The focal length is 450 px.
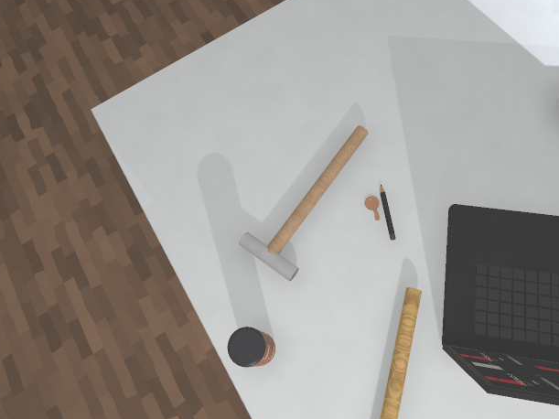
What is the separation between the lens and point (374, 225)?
0.786 metres

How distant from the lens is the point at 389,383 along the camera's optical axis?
686mm

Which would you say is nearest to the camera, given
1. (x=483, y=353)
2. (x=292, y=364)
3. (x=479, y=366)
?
(x=479, y=366)

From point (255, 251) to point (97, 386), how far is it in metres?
1.081

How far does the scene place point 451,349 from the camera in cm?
66.6

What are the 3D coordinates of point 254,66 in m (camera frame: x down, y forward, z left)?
(-0.291, 0.914, 0.050)

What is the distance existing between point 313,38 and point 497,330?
2.098 feet

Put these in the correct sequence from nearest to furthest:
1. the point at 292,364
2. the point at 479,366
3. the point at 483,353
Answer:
the point at 479,366
the point at 483,353
the point at 292,364

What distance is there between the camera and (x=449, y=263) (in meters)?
0.741

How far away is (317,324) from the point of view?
29.27 inches

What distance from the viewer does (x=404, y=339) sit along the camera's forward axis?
0.699 m

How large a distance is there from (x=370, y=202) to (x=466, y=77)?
31.5 cm

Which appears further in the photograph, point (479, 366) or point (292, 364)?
point (292, 364)

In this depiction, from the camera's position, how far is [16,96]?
6.335 ft

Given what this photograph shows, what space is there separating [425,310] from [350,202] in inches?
8.65

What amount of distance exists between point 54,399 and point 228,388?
1.951 ft

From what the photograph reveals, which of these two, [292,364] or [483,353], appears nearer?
[483,353]

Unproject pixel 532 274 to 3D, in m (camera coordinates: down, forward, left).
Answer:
(0.105, 0.722, -0.405)

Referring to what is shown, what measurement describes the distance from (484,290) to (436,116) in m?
0.326

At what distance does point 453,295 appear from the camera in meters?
0.725

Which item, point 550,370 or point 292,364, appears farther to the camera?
point 292,364

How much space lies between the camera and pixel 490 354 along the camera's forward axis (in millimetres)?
669

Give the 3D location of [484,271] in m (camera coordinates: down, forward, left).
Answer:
(0.100, 0.731, -0.332)
